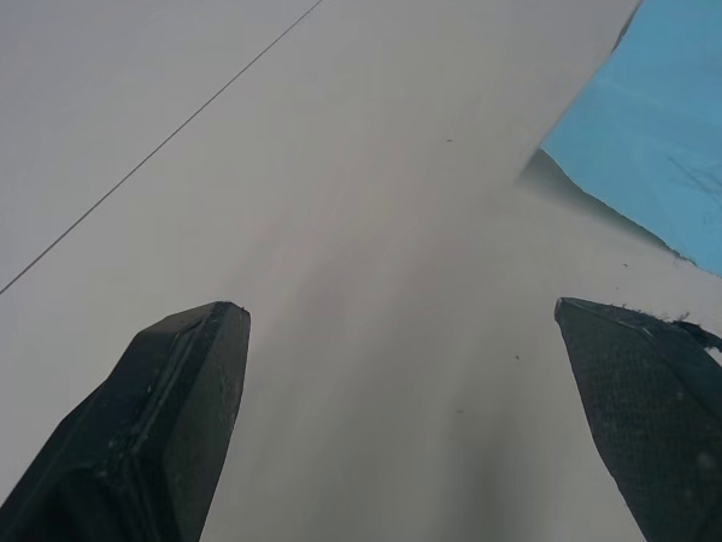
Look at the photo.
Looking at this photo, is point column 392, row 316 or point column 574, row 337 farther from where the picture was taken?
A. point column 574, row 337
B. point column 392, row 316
B

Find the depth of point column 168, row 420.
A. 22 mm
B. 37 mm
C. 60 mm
C

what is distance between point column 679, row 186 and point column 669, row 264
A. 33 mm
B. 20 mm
A

